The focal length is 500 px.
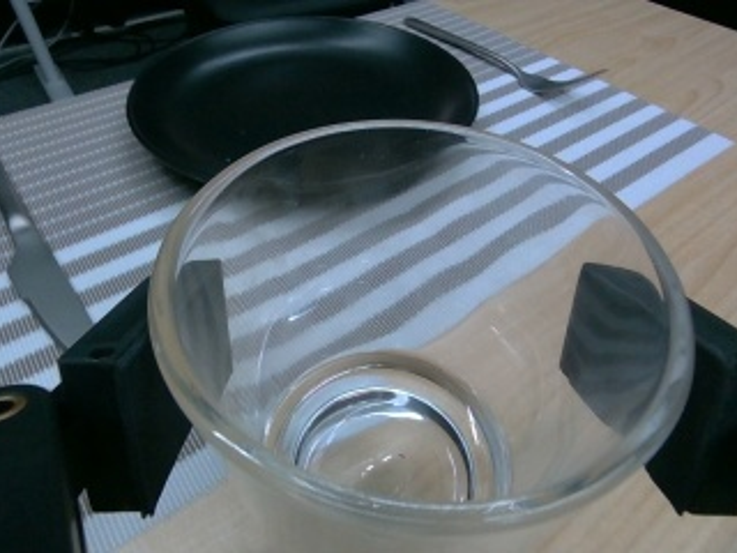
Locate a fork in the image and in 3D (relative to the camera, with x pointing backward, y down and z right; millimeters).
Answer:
(505, 63), at (-390, -165, 106)

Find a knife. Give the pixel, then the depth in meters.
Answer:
[24,247], 0.238 meters

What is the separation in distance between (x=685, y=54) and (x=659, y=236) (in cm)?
24.7

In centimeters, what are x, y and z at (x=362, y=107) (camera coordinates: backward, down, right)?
(-33.1, -11.2, -0.4)

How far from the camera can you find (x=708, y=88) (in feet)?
1.250

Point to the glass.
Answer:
(415,217)

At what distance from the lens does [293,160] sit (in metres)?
0.099

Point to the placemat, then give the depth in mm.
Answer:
(599, 139), 328 mm

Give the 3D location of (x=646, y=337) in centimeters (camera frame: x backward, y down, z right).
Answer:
(-8.0, 1.0, 4.4)

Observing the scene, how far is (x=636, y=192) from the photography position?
0.960 ft

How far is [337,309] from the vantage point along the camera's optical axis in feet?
0.450

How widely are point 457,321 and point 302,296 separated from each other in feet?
0.140

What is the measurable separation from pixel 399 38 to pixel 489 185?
0.289 metres

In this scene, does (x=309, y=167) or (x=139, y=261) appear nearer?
(x=309, y=167)

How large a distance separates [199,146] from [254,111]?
2.06 inches

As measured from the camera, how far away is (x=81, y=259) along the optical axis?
9.48 inches

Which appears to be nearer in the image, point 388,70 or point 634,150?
point 634,150

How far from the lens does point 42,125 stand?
31.9 centimetres

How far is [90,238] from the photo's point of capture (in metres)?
0.251

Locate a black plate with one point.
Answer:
(300, 79)

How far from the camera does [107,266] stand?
238mm
